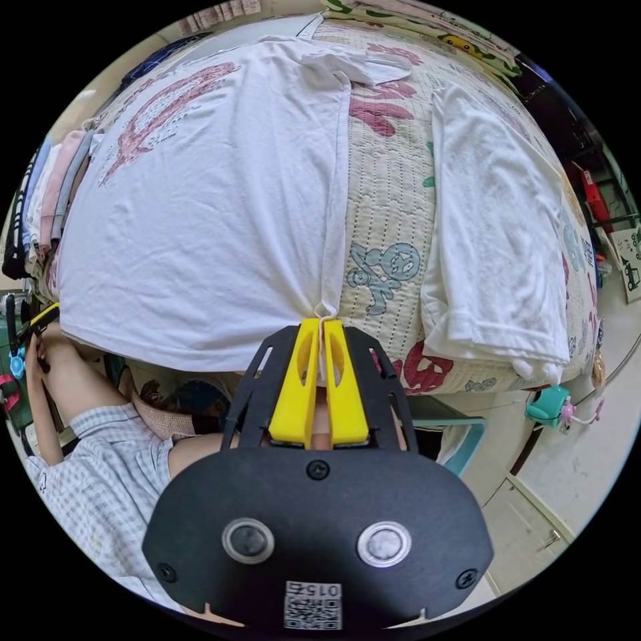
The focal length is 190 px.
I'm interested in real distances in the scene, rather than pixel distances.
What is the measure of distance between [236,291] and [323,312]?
0.093m

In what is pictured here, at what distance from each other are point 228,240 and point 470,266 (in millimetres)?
261

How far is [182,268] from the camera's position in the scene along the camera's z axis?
0.173 metres

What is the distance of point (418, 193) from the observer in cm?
17.7

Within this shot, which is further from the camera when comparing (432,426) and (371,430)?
(432,426)

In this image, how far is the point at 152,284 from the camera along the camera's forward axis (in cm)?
17.3

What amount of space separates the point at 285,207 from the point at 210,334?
0.156 m

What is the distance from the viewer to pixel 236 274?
18.0 centimetres

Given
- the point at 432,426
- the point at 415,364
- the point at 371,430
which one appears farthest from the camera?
the point at 432,426

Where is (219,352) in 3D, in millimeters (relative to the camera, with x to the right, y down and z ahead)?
(-106, 28, 187)

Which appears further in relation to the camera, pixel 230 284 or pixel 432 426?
pixel 432 426

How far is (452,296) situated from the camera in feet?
0.471

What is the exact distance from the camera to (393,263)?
7.52 inches

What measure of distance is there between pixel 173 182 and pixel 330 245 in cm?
22.5

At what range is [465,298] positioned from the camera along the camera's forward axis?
15.0cm

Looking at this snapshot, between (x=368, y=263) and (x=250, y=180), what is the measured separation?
162mm

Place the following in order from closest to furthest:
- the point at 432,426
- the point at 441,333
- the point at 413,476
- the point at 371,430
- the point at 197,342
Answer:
the point at 413,476
the point at 371,430
the point at 441,333
the point at 197,342
the point at 432,426

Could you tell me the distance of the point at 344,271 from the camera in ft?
0.642

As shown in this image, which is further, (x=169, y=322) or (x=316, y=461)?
(x=169, y=322)

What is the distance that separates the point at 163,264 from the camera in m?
0.171

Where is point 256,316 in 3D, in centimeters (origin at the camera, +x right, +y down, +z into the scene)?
(-6.4, -1.1, 19.1)

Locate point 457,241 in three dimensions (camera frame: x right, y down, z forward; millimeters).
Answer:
(147, -90, 156)

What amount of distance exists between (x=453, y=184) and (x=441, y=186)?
0.061 feet
